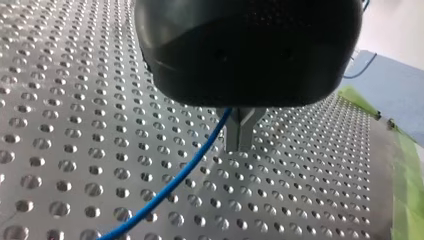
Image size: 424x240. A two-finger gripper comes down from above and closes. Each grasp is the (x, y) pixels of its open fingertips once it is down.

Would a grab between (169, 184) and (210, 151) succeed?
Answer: Yes

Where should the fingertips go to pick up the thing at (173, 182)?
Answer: [[164, 160], [203, 189]]

